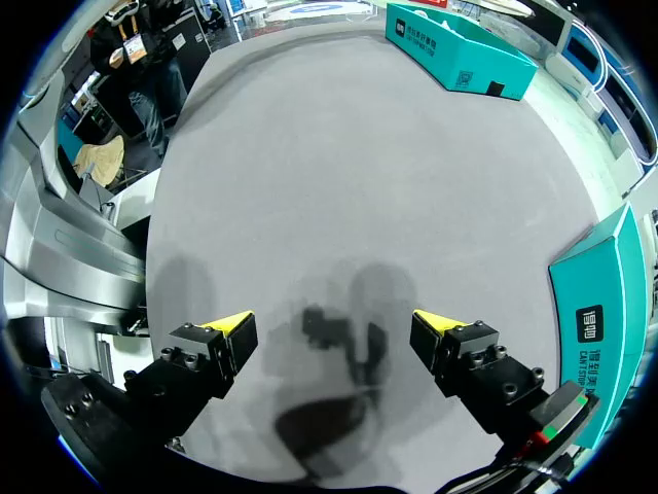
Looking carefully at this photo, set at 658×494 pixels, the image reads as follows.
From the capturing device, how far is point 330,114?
1.066ft

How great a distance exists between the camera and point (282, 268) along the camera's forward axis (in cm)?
24.2

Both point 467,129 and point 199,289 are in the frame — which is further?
point 467,129

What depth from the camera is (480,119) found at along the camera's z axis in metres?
0.315

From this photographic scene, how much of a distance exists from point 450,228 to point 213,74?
735 mm

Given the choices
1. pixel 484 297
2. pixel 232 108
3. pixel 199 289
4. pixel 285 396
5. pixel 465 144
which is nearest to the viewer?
pixel 285 396

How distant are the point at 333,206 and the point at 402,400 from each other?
24.5cm

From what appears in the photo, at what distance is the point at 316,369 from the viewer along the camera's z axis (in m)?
0.200

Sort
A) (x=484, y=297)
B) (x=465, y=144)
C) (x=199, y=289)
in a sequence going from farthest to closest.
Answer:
(x=465, y=144)
(x=199, y=289)
(x=484, y=297)

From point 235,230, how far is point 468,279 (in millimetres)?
296

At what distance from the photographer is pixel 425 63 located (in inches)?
14.48

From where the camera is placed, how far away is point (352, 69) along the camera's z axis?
1.257 feet

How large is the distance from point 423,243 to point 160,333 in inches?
14.84

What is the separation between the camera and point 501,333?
0.193 metres

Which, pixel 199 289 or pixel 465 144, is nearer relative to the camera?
pixel 199 289

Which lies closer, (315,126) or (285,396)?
(285,396)

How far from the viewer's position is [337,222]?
0.257 m

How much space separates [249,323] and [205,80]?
701 mm

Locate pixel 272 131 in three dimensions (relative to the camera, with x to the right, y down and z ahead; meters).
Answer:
(-0.100, -0.174, 0.320)

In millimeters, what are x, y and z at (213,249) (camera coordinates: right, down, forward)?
(-157, 17, 255)

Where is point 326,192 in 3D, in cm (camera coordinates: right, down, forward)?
(-0.9, -5.5, 27.2)

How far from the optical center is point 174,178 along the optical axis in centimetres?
30.6

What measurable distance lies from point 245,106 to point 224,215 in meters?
0.250
